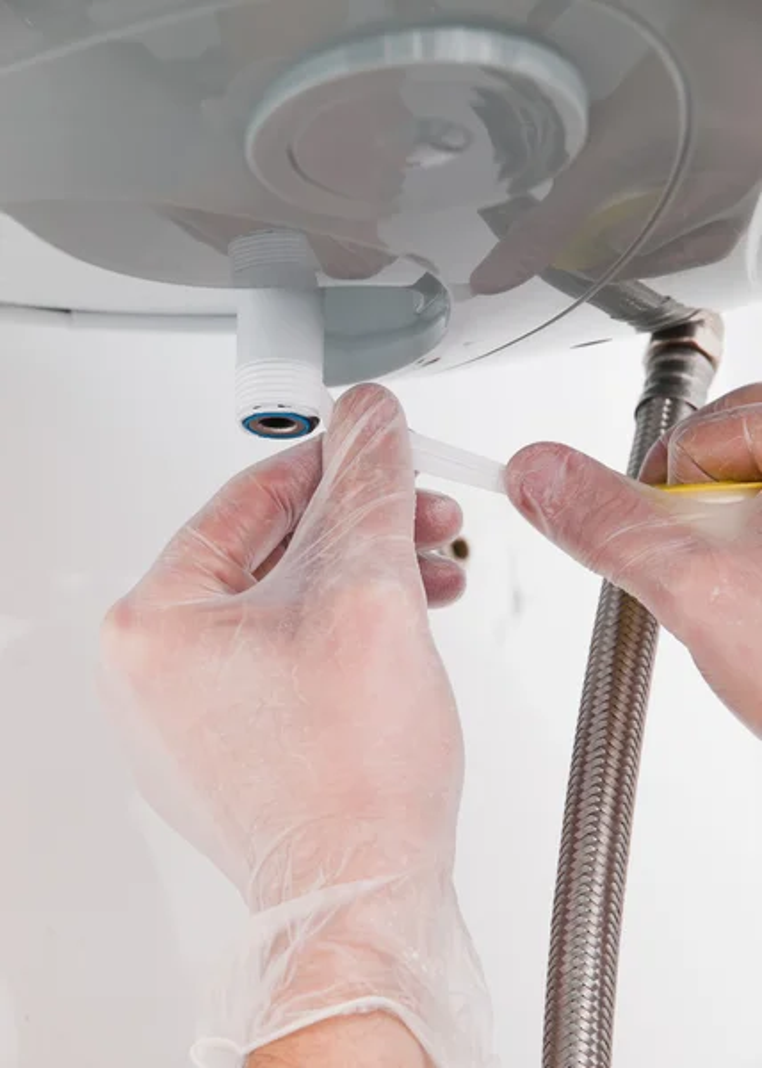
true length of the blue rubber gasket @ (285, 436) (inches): 0.7
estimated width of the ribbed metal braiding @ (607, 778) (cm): 1.6
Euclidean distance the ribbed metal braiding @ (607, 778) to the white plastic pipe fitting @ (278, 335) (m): 0.142
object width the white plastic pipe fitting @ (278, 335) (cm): 2.0
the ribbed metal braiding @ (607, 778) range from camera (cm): 42.2
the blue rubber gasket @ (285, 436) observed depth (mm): 415
